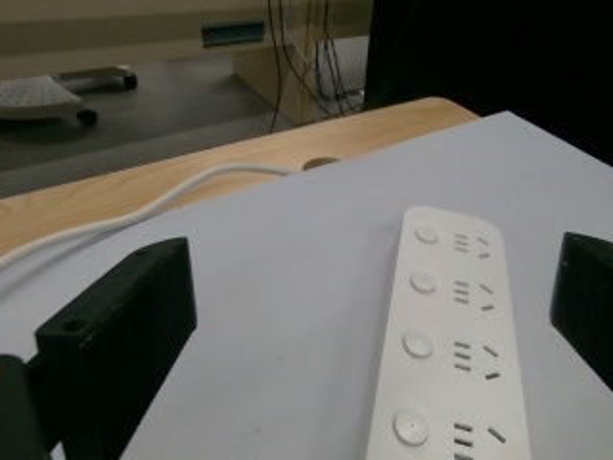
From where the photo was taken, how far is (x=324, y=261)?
28.0 cm

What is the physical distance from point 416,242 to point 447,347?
74 millimetres

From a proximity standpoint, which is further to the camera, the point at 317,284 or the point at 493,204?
the point at 493,204

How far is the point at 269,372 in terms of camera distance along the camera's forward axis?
0.718 feet

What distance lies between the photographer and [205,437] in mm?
193

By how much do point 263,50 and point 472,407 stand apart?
172.8 cm

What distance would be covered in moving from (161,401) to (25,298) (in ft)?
0.358

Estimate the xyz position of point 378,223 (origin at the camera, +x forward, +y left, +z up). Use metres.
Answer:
(0.313, -0.055, 0.005)

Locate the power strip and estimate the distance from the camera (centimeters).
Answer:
(445,336), 20.4 centimeters

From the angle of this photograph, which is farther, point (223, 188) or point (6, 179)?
point (6, 179)

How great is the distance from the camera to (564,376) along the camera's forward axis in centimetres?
22.5

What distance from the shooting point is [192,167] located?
387mm

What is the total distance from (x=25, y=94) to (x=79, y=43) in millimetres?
514

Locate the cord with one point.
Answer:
[127,219]

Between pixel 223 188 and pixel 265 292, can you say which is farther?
pixel 223 188

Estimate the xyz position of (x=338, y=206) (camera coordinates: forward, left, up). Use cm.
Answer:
(32.5, -2.5, 1.9)

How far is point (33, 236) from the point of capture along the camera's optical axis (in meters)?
0.308

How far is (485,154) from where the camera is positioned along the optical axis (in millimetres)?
402

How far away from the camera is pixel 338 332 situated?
0.786 feet
